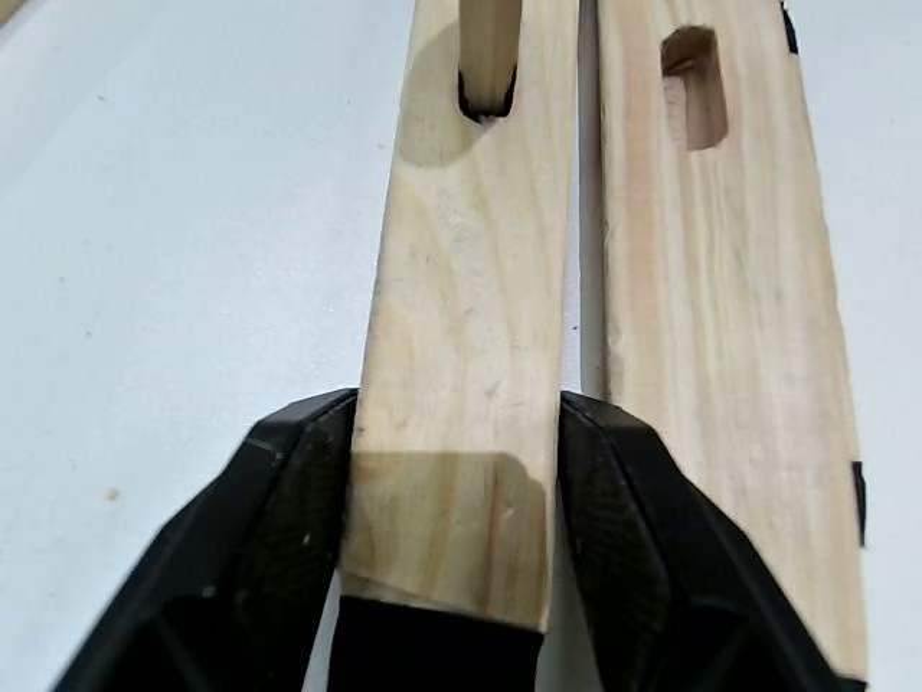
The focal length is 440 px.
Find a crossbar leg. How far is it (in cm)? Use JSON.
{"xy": [463, 332], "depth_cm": 8.9}
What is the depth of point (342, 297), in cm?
11.0
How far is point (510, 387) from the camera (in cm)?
8.6
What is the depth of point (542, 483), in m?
0.080
